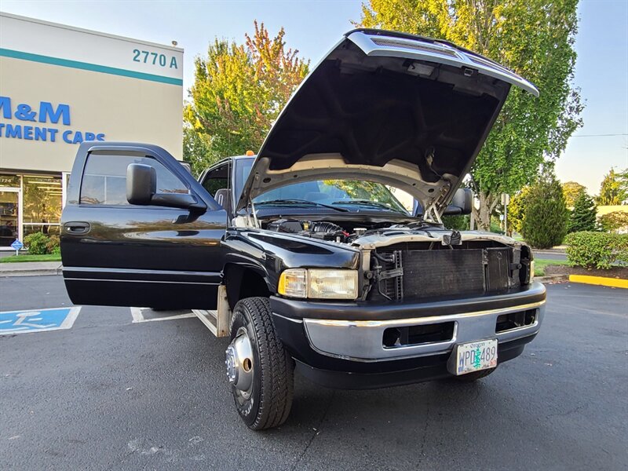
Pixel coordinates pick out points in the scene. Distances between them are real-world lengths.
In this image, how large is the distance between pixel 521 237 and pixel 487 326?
28.7 meters

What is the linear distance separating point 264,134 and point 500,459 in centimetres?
1470

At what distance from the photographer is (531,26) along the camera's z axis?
1270 cm

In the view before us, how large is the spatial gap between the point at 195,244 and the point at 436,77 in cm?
233

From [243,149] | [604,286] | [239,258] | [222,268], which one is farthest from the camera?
[243,149]

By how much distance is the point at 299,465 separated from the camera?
2.16 meters

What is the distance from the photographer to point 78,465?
7.11 ft

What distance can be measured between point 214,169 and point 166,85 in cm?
1149

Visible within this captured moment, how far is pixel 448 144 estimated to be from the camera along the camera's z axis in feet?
11.6

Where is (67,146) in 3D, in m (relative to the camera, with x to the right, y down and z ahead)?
(-8.22, -2.98, 13.16)

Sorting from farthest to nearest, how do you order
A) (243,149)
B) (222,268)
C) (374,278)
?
1. (243,149)
2. (222,268)
3. (374,278)

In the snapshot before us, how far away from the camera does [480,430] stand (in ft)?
8.44

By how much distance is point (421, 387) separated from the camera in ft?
10.7

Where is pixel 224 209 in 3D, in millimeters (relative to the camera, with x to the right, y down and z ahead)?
(-784, -225, 3469)

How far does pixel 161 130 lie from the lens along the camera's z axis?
47.1ft

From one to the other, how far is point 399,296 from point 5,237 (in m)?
16.1

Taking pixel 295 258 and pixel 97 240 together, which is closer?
pixel 295 258

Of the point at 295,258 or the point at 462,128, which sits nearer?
the point at 295,258

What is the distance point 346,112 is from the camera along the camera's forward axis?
10.1 feet

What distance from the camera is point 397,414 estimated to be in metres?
2.77

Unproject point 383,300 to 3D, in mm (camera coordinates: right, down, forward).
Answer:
(367, 342, 2084)

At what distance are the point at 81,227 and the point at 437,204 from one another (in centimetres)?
326

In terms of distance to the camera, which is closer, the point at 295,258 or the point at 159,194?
the point at 295,258
